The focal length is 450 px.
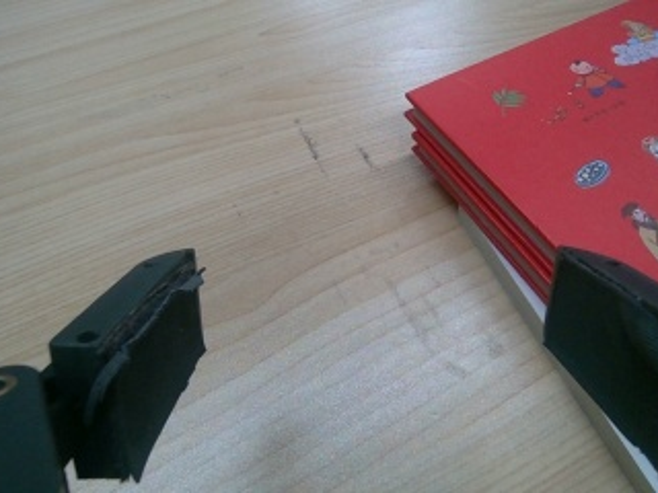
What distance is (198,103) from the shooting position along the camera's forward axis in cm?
23.4

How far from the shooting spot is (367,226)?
186 millimetres

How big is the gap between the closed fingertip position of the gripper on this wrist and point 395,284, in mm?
60

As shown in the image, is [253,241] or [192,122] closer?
[253,241]

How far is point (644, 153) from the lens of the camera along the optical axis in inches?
6.10

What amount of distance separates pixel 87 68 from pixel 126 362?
0.818 feet

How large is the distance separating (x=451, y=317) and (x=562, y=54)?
12.2 cm

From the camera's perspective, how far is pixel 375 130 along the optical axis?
0.711ft

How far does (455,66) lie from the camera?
0.789ft

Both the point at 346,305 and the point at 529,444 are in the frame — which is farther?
the point at 346,305

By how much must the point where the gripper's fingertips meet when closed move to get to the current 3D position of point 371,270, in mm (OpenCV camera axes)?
(7, 2, 62)

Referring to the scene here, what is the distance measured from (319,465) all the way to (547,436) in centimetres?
7.2

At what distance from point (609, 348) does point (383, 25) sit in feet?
0.79

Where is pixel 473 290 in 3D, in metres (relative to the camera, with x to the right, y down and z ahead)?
(0.054, 0.017, 0.168)

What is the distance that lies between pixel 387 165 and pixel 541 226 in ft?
0.26

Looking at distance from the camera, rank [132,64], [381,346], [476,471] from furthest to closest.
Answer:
[132,64] > [381,346] > [476,471]

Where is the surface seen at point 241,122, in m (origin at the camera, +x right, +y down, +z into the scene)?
(-0.044, -0.063, 0.224)

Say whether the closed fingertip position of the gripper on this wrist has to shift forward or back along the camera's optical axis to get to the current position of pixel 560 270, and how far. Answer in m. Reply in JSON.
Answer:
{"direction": "back", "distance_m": 0.023}

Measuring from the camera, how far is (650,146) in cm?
15.6

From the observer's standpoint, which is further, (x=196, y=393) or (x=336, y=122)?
(x=336, y=122)

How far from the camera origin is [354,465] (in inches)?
5.45

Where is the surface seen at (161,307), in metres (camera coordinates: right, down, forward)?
(-0.029, 0.011, 0.077)

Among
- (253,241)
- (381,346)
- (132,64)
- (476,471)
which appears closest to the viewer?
(476,471)

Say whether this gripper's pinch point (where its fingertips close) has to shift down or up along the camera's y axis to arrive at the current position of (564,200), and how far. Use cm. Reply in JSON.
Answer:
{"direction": "up", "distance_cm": 2.3}

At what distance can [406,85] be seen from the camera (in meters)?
0.23

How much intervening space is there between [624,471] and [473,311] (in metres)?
0.06

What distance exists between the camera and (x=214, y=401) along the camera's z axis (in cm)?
15.1
